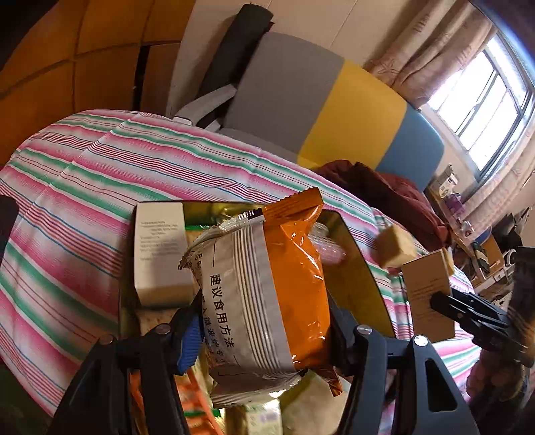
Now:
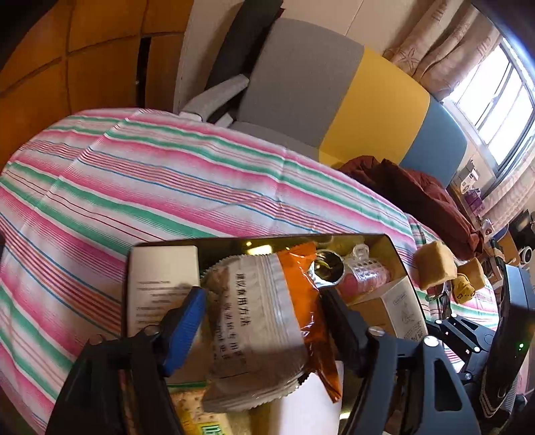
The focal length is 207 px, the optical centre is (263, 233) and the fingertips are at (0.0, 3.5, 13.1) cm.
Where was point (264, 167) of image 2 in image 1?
[240, 162]
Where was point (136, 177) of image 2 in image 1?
[137, 165]
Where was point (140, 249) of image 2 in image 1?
[142, 204]
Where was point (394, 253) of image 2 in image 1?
[348, 233]
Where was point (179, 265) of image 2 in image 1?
[171, 216]
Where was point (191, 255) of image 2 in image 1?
[179, 209]
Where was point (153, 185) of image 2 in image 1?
[151, 172]
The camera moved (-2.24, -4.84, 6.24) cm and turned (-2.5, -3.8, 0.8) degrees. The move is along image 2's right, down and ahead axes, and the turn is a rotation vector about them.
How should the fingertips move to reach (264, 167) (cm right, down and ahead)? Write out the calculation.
Same point in image 1: (240, 162)
Lens distortion: too large to triangulate
Depth by eye ≈ 30.2 cm
Right of the camera ≈ 0.2 cm
Down from the camera ≈ -10.0 cm
From the fingertips = (right, down, depth) - fingertips = (0.2, -10.0, 30.2) - (0.0, 3.5, 13.1) = (0.2, -13.5, 17.1) cm
If I closed now, would that point be between the fingertips? no
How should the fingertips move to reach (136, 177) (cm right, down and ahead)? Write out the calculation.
Same point in image 1: (137, 165)
Lens distortion: too large to triangulate
Depth by eye ≈ 22.7 cm
Right of the camera ≈ -16.6 cm
Down from the camera ≈ -7.4 cm
From the fingertips = (right, down, depth) - fingertips = (-16.6, -7.4, 22.7) - (0.0, 3.5, 13.1) = (-16.6, -10.9, 9.6) cm
If I closed now, would that point be between the fingertips? no
